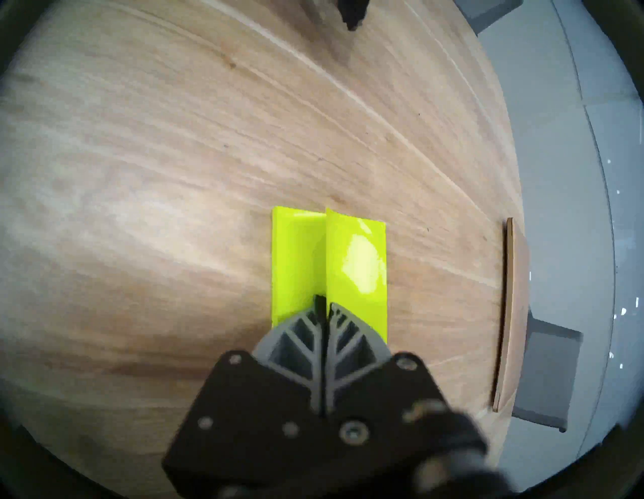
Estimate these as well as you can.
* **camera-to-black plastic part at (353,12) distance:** 101 millimetres
